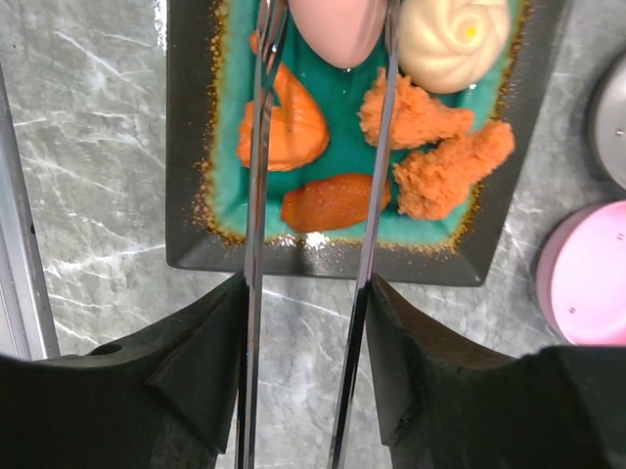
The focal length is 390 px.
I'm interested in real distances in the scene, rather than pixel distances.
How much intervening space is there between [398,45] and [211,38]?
0.10 metres

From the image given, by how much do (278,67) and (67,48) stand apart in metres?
0.12

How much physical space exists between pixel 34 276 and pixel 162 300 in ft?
0.27

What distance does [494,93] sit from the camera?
0.22 metres

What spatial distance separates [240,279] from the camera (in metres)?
0.13

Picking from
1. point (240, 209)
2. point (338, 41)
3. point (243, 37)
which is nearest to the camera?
point (338, 41)

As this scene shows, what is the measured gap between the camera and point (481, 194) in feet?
0.80

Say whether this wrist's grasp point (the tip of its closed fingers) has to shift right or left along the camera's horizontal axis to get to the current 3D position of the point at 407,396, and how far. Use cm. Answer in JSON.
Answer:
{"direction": "right", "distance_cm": 2.1}

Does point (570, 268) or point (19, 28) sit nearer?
point (19, 28)

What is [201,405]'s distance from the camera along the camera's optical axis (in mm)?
88

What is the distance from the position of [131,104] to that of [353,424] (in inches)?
11.36

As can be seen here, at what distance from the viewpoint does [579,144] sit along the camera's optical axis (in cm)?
25.7

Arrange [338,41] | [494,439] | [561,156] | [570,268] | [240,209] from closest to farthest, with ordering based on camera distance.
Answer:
[494,439], [338,41], [240,209], [561,156], [570,268]

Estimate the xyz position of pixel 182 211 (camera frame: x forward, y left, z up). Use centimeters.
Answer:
(22.1, 7.9, 1.2)

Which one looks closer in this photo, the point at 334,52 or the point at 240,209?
the point at 334,52

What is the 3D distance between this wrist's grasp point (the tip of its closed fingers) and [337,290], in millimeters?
129

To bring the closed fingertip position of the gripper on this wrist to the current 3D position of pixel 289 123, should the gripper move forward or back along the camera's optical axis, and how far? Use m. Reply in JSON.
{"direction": "forward", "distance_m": 0.055}

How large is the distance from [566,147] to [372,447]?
0.926ft

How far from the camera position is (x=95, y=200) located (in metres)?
0.23

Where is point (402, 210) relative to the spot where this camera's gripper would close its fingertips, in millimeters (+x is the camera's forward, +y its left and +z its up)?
(81, -54, 32)

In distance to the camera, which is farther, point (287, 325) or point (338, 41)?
point (287, 325)

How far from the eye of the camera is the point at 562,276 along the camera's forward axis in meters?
0.28

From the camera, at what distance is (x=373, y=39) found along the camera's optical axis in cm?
17.4

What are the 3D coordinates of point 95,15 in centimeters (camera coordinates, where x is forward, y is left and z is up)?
(20.3, 12.0, 11.6)

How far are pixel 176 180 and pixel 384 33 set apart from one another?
138 millimetres

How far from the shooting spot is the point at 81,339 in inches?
10.47

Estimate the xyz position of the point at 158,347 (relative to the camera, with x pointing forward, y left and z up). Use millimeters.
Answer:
(77, 32, -23)
